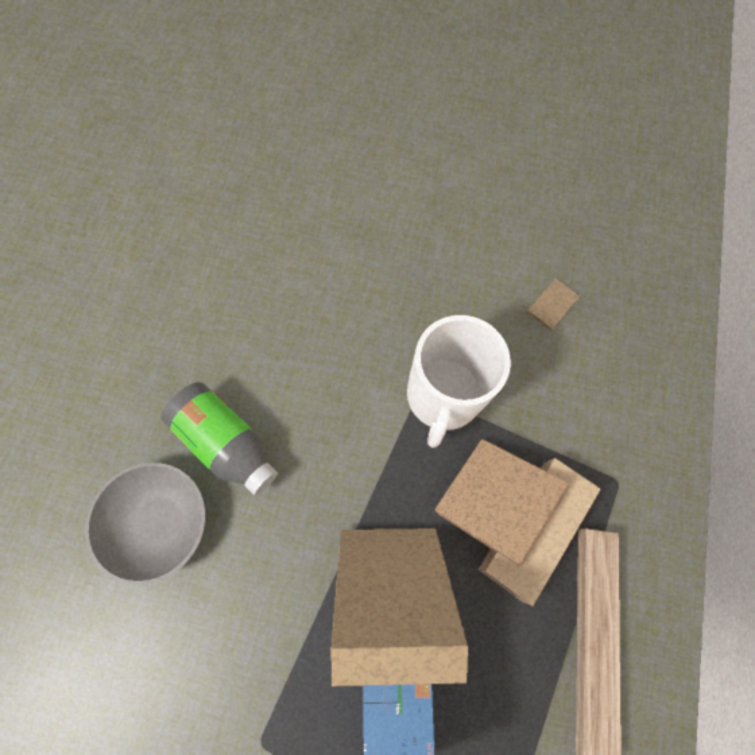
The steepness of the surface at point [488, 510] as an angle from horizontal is 28°.
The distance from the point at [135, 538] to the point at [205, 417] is 13.9 cm.
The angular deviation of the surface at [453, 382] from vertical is 90°.
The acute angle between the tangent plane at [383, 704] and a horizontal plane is 0°.
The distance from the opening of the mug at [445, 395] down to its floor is 10.4 cm.
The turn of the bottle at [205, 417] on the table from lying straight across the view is 43°.
